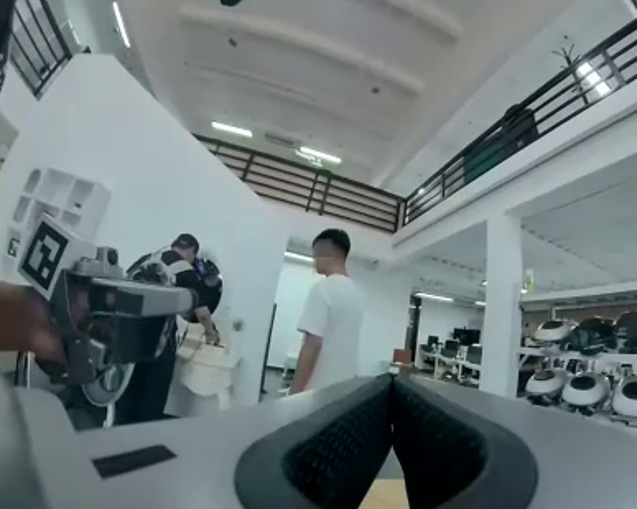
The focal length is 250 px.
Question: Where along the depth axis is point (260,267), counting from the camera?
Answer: I'd estimate 2.51 m.

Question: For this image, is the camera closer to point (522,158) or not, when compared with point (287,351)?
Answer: Yes

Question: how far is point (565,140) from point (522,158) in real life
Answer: That's roughly 0.45 m.

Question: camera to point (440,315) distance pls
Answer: Roughly 7.25 m from the viewpoint.

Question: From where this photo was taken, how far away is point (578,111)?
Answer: I'd estimate 1.23 m.

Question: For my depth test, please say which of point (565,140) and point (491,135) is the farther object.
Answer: Point (491,135), by depth.

